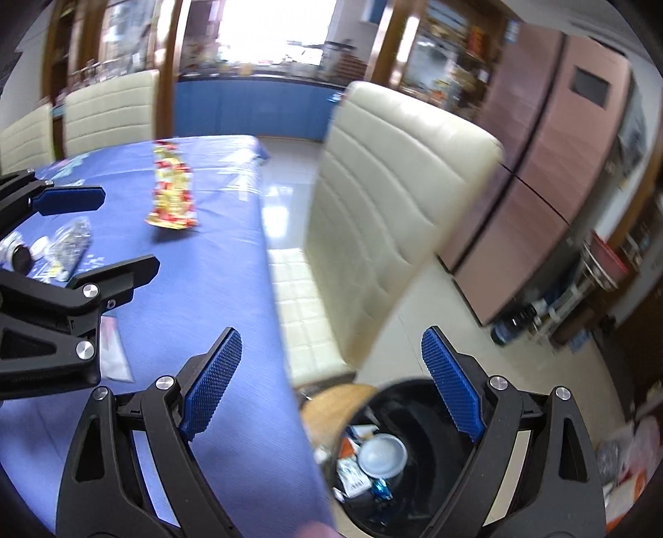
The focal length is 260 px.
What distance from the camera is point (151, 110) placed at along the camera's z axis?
54.0 centimetres

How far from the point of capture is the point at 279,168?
7.247 feet

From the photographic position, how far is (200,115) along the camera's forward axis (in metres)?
2.31

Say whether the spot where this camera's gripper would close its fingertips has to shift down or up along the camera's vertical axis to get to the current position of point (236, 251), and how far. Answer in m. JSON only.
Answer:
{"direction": "up", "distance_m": 0.053}

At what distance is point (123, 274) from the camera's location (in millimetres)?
93

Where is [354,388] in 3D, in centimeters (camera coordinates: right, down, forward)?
(5.2, 26.9, 51.3)

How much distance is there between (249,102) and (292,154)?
870 mm

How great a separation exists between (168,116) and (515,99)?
2139 mm

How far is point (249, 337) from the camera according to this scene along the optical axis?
8.32 inches

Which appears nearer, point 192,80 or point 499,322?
point 499,322

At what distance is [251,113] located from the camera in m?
2.49

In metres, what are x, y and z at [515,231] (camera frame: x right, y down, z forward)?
(0.938, -0.173, 1.044)

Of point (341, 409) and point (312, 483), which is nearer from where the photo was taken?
point (312, 483)

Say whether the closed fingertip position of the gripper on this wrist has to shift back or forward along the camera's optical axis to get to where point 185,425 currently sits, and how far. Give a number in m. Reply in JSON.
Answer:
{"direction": "back", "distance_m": 0.073}

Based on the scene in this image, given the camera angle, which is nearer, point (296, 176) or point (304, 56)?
point (296, 176)

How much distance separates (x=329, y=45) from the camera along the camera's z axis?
2396 mm

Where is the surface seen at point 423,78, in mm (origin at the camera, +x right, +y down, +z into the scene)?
(719, -1456, 1499)

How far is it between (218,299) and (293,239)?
132.5cm

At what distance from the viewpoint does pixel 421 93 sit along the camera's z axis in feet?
4.31

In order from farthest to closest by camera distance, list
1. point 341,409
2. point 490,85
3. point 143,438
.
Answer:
1. point 490,85
2. point 341,409
3. point 143,438

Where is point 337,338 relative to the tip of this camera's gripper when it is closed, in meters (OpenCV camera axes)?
(0.015, 0.126, 0.428)

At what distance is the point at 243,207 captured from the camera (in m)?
0.34

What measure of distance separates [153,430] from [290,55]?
360.9 centimetres

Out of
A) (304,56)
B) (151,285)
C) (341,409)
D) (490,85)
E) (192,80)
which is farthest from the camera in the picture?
(304,56)

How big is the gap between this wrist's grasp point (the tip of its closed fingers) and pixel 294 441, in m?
0.10

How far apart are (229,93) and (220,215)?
2848 mm

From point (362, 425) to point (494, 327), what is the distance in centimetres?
125.6
